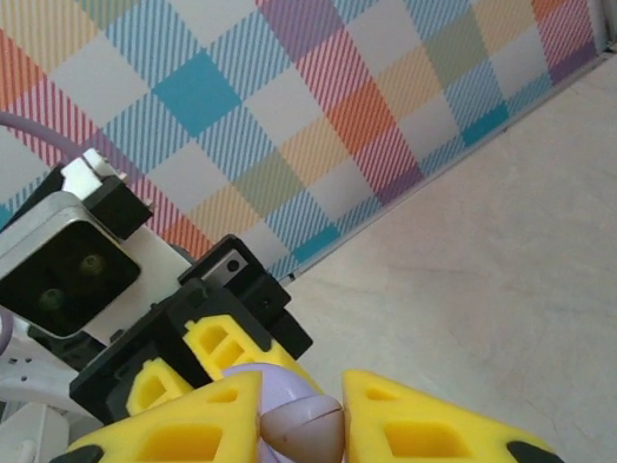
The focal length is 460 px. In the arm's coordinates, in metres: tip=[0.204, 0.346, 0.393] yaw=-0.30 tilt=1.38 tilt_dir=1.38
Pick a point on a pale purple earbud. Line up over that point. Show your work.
Pale purple earbud: at (304, 428)
Spot straight below the gripper: (302, 396)
Error right in the picture ≈ 0.002 m
Error up in the picture ≈ -0.009 m
Picture right, in the arm's axes = (cos(yaw), sin(yaw)) = (cos(-0.30), sin(-0.30)) = (0.955, -0.296)
Picture up, in the arm's axes = (-sin(yaw), cos(yaw)) = (0.296, 0.955)
Move = error right * picture right + error up * picture up = 0.002 * (0.955, -0.296) + (-0.009) * (0.296, 0.955) = (-0.001, -0.009) m
Goal = tip + move = (0.204, 0.346) + (-0.001, -0.009) = (0.203, 0.337) m
Distance to move = sqrt((-0.001)^2 + (-0.009)^2) = 0.009 m
Lined up before moving (within 0.02 m)? 0.009 < 0.02, so yes
